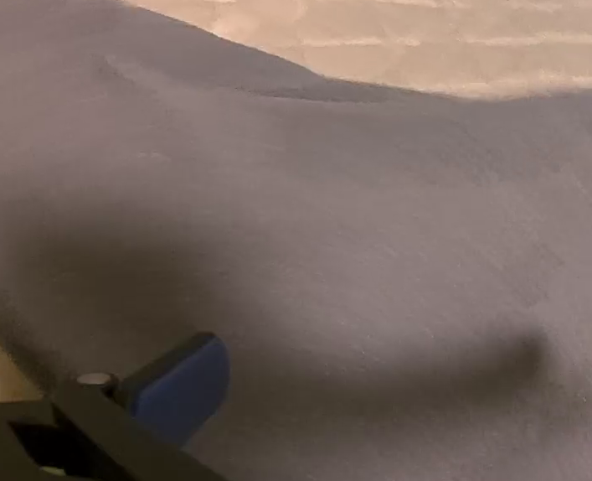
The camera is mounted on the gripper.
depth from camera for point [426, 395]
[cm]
Point [426, 395] is at a depth of 17.3 centimeters.
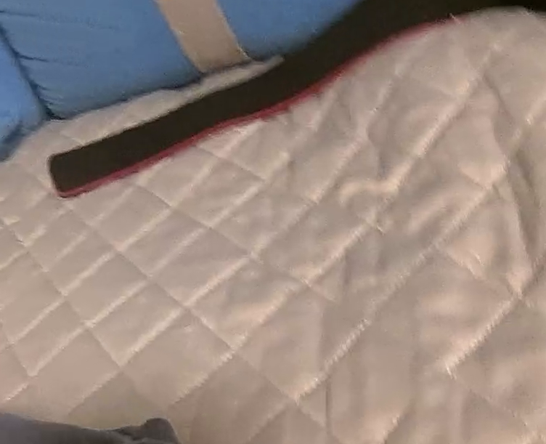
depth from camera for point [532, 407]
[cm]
Point [532, 407] is at a depth of 16.7 centimeters.
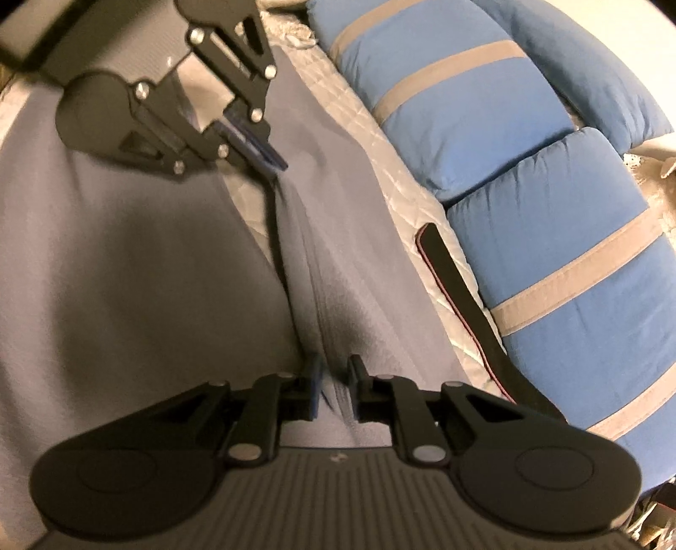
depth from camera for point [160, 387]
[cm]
Point [160, 387] is at a depth of 11.1 centimeters.
